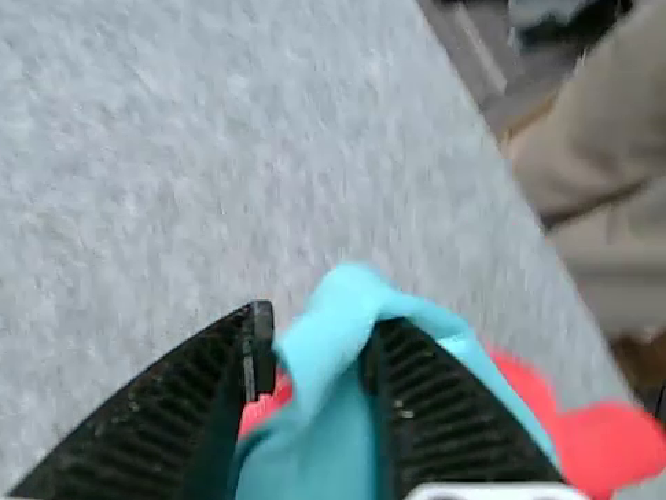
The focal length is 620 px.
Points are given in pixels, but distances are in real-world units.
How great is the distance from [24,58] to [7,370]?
152mm

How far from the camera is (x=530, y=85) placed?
144.5 cm

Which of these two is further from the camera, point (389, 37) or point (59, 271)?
point (389, 37)

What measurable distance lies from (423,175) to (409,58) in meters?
0.082

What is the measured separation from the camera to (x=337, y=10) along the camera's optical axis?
377 millimetres

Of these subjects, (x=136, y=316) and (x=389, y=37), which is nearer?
(x=136, y=316)

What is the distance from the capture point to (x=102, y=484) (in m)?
0.082

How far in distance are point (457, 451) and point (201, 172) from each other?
0.244 metres

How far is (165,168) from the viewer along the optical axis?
0.303 metres

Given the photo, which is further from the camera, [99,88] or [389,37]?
[389,37]

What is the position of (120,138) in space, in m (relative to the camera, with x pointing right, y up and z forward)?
(-0.105, 0.055, 0.300)

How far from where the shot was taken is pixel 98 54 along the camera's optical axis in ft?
1.019

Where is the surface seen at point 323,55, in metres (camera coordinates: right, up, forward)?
(-0.006, 0.114, 0.362)

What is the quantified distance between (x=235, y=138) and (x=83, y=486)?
0.861 ft

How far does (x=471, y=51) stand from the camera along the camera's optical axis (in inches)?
55.69

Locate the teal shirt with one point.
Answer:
(315, 488)

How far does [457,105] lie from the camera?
38.4 cm

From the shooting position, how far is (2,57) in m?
0.296
